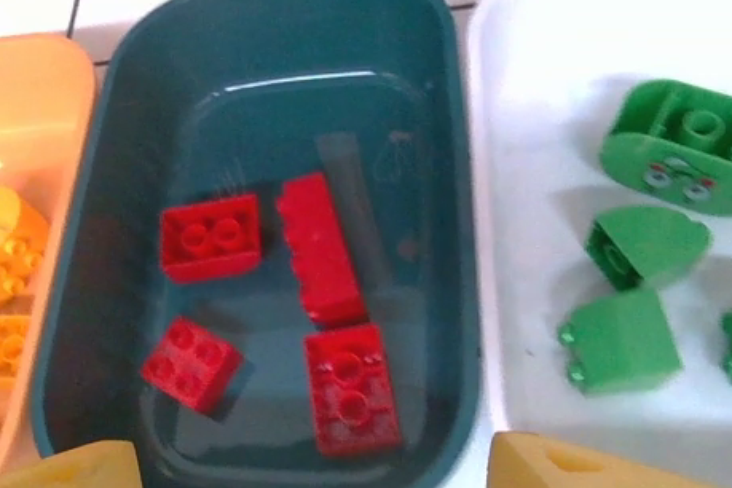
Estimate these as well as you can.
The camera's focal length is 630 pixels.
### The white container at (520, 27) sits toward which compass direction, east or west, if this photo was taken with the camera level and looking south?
west

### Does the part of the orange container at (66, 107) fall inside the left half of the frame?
yes

